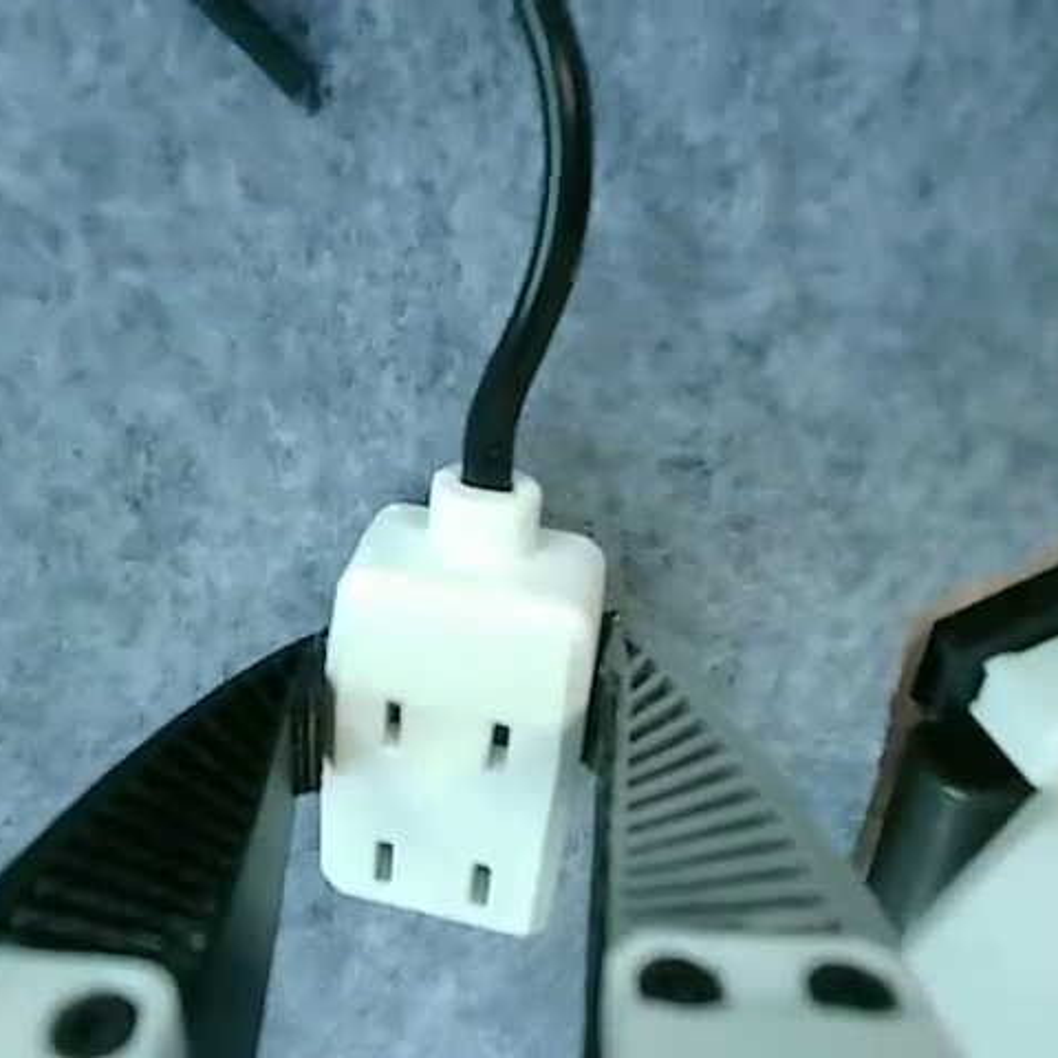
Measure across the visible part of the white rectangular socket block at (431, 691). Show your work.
Actual size ≈ 3.3 cm
Endpoints: (327, 674), (586, 716)
Size in pixels = √((586 - 327)² + (716 - 674)²) = 262 px
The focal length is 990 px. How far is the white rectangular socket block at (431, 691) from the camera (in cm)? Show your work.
Distance = focal length × actual size / size in pixels = 990 × 3.3 / 262 = 12.5 cm
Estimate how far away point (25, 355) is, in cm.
11.6
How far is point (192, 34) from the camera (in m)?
0.10
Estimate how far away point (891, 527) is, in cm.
12.5
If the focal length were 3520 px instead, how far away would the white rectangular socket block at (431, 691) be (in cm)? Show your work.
Distance = focal length × actual size / size in pixels = 3520 × 3.3 / 262 = 44.3 cm
